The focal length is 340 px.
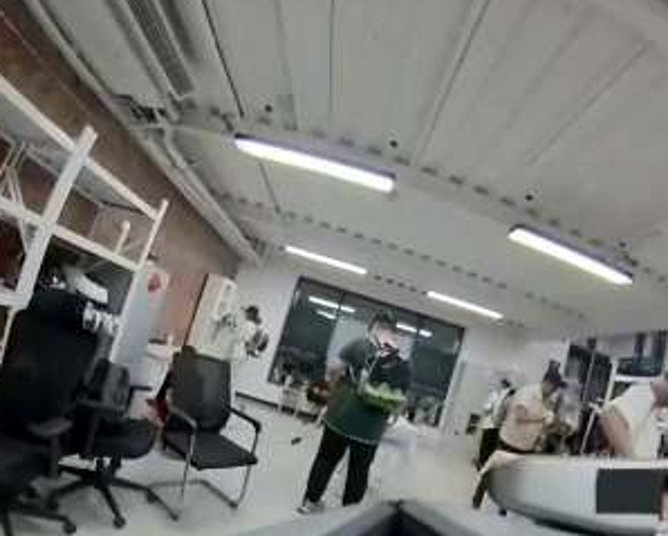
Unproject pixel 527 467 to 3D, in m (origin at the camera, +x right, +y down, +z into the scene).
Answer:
(0.076, 0.077, 0.104)

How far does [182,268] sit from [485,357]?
457.1cm

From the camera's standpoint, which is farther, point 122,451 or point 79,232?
point 79,232

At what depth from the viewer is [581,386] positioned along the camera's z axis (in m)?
4.62

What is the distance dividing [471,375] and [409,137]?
3.59 m

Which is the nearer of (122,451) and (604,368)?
(122,451)

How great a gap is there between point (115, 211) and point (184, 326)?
237.4 cm

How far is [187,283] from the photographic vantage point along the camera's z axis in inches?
179.24

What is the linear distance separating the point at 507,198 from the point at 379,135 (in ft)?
3.82

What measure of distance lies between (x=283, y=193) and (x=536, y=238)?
9.384ft

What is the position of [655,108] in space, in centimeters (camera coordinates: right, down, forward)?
(161.3, -94.8, 127.8)

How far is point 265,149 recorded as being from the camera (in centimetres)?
247.7

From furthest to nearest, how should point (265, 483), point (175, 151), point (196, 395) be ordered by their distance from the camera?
point (175, 151) > point (265, 483) > point (196, 395)

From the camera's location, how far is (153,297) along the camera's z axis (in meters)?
2.86

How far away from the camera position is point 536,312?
435.2cm

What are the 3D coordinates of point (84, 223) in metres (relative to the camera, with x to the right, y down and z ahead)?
(-2.017, -0.432, 2.530)

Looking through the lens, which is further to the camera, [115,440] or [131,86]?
[131,86]

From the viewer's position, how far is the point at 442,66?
70.08 inches

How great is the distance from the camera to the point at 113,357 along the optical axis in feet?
7.66

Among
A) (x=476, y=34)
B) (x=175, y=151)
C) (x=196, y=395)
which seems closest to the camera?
(x=476, y=34)

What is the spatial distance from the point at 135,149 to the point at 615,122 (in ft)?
11.96

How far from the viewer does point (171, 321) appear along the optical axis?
4.31 meters

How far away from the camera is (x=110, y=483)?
62.91 inches
